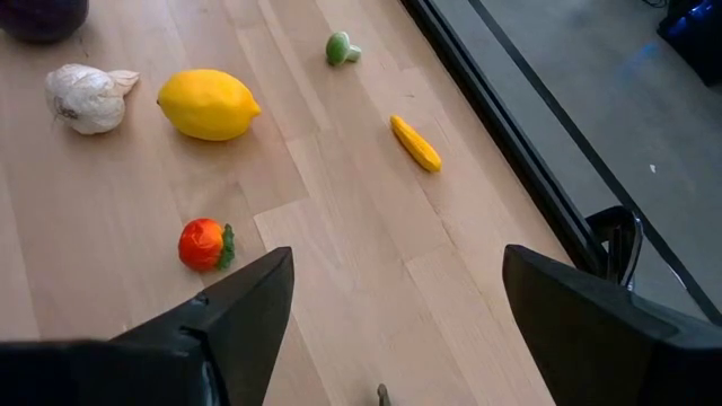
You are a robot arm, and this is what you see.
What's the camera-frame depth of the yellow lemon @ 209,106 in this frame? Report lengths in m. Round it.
~0.26 meters.
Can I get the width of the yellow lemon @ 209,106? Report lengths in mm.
~60 millimeters.
